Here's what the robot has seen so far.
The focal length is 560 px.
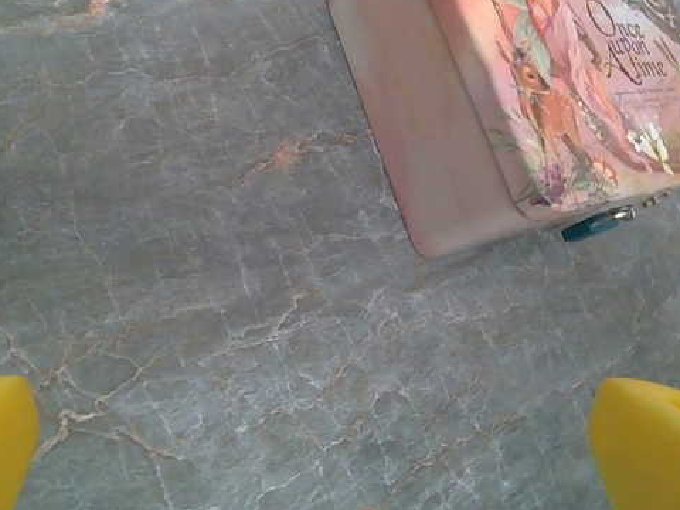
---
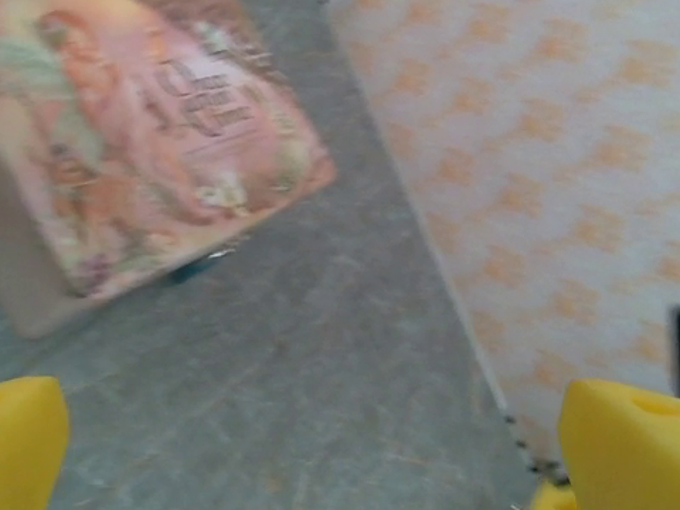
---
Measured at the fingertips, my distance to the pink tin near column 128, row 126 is 264 mm.
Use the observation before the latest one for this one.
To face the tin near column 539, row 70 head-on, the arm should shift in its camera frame up.
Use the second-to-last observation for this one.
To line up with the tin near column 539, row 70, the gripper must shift right.
